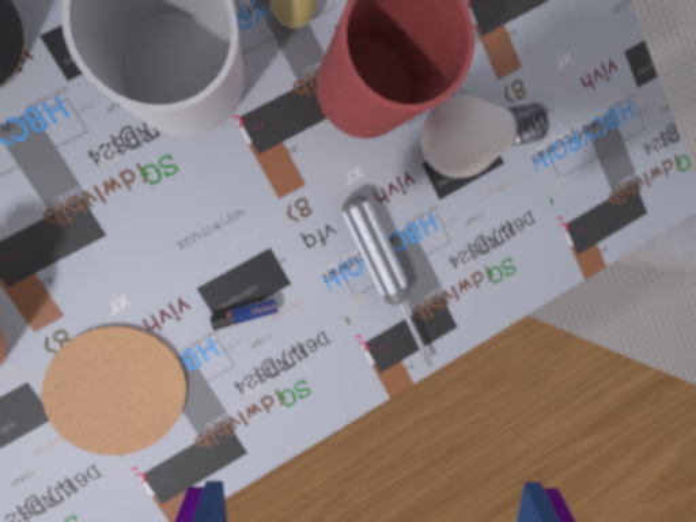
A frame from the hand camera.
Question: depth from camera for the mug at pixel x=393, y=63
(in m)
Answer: Roughly 0.313m from the viewpoint.

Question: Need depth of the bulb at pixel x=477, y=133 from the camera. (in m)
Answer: The depth is 0.280m.

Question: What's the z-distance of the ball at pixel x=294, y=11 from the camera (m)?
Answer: Approximately 0.278m.

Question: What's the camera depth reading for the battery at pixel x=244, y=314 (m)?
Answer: I'd estimate 0.309m.

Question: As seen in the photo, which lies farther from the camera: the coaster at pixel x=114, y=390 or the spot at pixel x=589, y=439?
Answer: The spot at pixel x=589, y=439, it's more distant.

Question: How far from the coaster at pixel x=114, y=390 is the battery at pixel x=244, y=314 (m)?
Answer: Around 0.097m, point to point.

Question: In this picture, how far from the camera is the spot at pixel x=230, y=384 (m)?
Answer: That's 0.323m.

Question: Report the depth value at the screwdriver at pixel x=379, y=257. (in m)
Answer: Looks like 0.311m.

